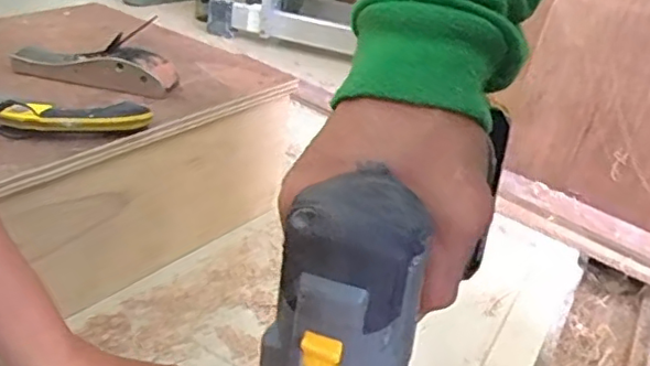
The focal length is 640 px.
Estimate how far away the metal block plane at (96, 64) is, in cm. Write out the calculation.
Edge pixels: (10, 55), (152, 22)
Actual size ≈ 18.0 cm
Apparent size = √((152 - 10)² + (55 - 22)²) = 146 px
Distance from the camera = focal length · actual size / apparent size = 640 · 18.0 / 146 = 78.9 cm
